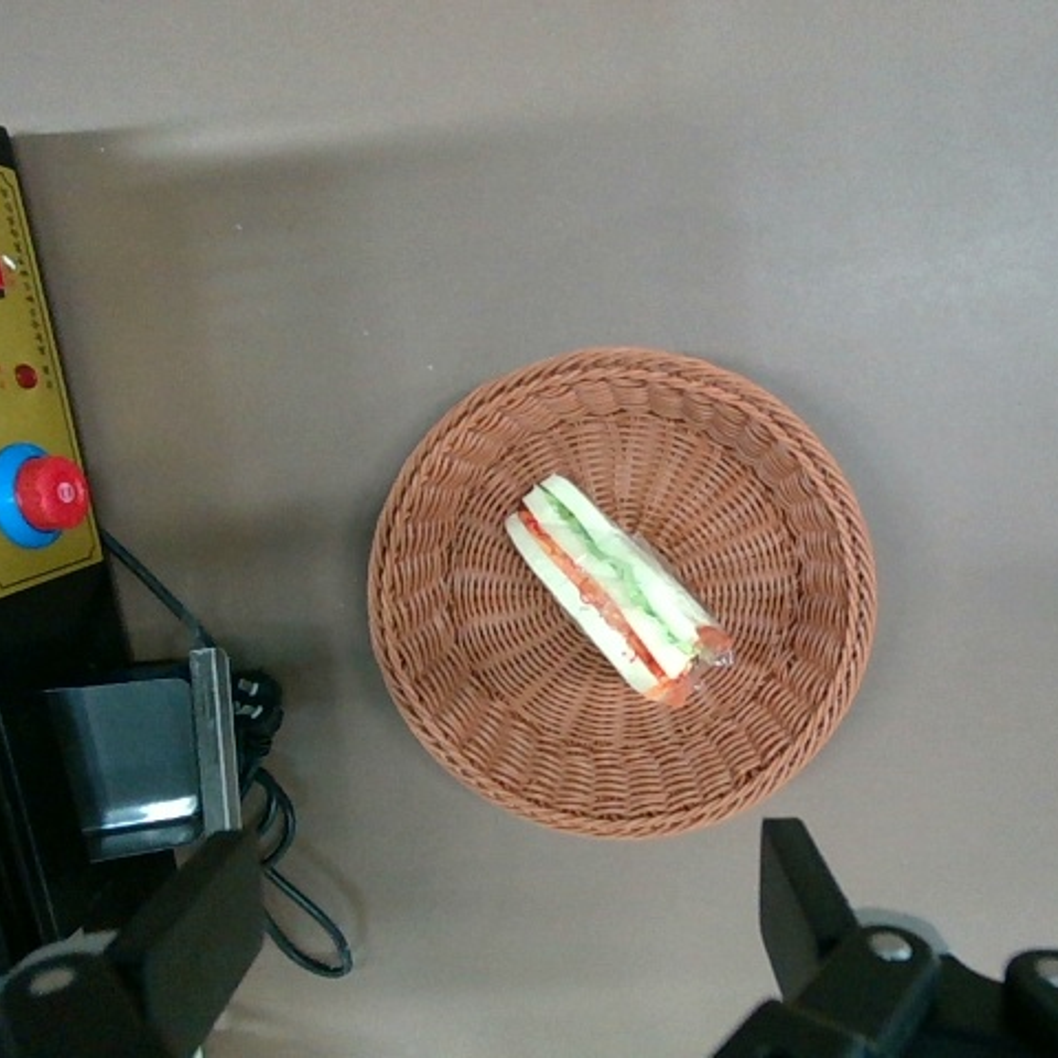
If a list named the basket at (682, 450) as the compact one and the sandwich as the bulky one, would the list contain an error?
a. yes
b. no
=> a
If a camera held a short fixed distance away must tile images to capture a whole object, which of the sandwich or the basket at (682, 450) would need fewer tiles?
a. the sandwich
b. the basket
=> a
